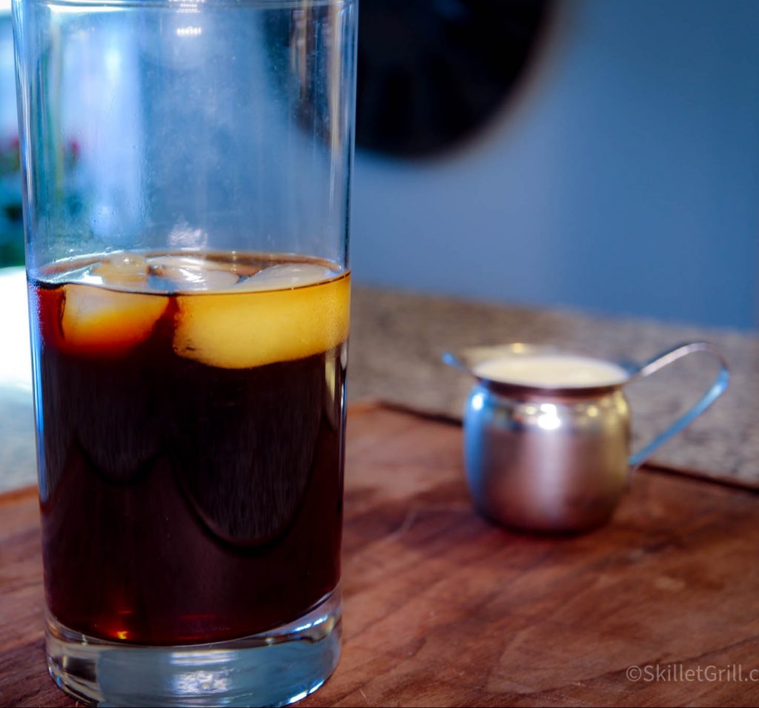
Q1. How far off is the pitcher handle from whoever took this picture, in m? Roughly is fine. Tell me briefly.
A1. Its depth is about 0.49 m.

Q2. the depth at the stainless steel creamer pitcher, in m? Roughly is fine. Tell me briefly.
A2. Estimated at 0.46 m.

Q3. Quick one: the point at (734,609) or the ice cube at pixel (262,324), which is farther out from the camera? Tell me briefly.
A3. It's the point at (734,609).

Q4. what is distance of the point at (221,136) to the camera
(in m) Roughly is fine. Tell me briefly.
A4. Looks like 0.36 m.

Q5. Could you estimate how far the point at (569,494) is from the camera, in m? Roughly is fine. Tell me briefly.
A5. Somewhere near 0.46 m.

